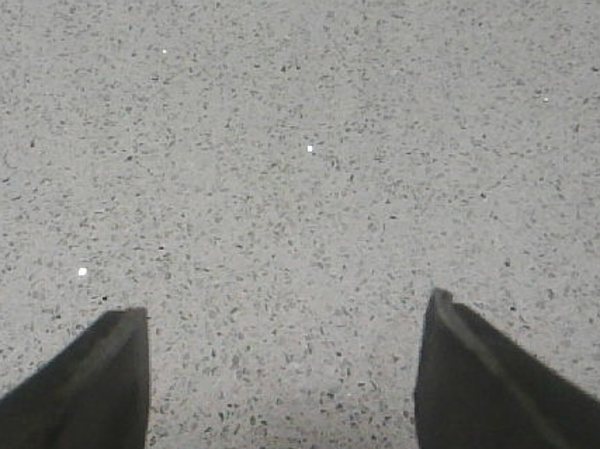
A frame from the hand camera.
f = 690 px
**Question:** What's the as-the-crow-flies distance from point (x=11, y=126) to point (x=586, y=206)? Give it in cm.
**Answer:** 26.6 centimeters

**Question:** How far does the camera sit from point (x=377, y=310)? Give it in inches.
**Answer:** 11.0 inches

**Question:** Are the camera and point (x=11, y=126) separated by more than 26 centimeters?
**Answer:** yes

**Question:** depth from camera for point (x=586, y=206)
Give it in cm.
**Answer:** 29.9 centimeters

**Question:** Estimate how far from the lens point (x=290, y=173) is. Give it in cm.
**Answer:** 31.2 centimeters

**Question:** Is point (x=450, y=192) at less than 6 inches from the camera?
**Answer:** no

